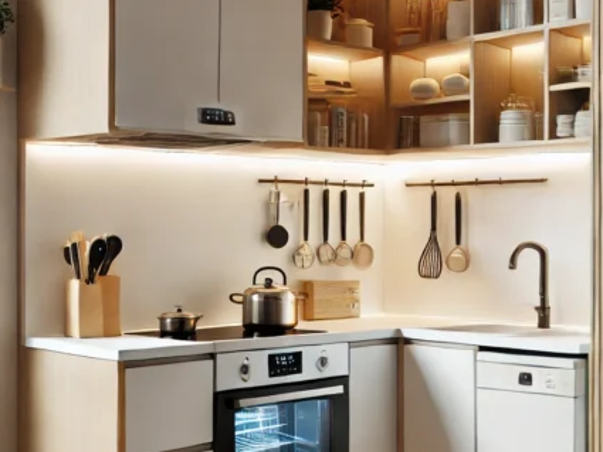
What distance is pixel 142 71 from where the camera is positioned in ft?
11.0

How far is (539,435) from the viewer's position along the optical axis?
139 inches

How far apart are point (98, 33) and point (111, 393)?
3.46 feet

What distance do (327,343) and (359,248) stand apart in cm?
96

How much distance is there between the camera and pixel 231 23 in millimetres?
3603

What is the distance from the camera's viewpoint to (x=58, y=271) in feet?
12.1

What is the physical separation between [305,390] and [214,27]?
121 cm

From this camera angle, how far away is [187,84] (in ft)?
11.4

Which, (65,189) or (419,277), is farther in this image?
(419,277)

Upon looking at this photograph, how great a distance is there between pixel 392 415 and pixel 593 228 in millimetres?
1024

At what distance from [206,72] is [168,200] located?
649 millimetres

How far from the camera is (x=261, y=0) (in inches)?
146

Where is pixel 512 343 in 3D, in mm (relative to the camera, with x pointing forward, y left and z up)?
(3595, -694, -386)

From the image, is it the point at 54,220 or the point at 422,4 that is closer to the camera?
the point at 54,220

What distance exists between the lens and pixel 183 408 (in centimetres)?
335

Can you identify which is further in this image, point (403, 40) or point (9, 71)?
point (403, 40)

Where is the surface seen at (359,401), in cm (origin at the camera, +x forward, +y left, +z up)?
(382, -20, -61)

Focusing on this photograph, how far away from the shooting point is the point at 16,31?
3.64m

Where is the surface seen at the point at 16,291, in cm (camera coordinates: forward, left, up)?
(362, 92, -21)

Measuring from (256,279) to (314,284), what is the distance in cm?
25

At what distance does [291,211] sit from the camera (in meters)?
4.41
